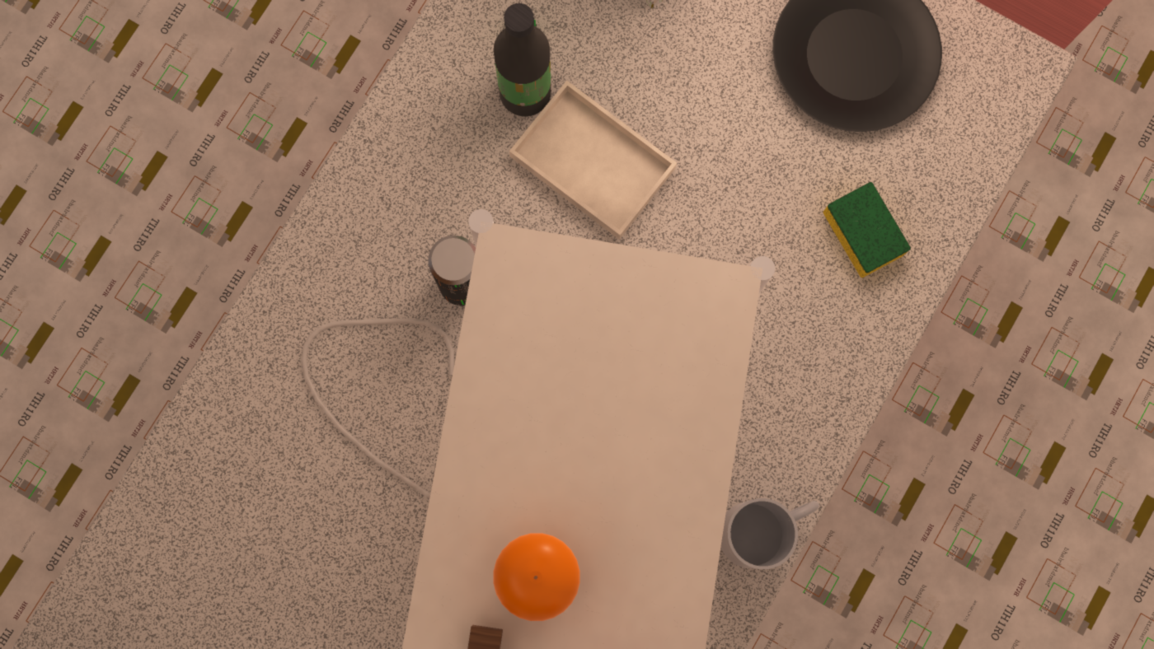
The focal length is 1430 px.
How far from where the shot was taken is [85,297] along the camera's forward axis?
236.6 cm

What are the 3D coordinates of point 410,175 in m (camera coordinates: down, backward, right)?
(-0.171, -1.639, -0.191)

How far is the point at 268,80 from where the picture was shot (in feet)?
7.97

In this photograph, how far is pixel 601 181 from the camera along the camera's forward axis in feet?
5.37

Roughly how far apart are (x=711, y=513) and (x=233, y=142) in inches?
61.97

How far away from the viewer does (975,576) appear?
2.31m

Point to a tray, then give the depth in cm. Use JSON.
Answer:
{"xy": [593, 159], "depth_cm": 164.0}

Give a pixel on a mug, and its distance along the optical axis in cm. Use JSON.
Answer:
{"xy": [762, 532], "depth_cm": 157.3}

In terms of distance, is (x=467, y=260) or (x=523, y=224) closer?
(x=467, y=260)

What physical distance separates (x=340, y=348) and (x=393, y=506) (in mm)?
186

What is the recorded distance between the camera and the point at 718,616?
1.56 m

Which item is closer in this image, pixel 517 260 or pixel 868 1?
pixel 517 260

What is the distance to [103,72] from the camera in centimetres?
242.8

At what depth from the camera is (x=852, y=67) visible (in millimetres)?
1659

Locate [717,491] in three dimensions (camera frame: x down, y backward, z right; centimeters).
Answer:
(12.4, -106.4, 10.4)

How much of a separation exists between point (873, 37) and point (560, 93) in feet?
1.22

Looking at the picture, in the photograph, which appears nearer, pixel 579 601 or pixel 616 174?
pixel 579 601

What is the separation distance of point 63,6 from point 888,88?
58.76 inches

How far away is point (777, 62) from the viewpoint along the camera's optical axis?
5.395ft
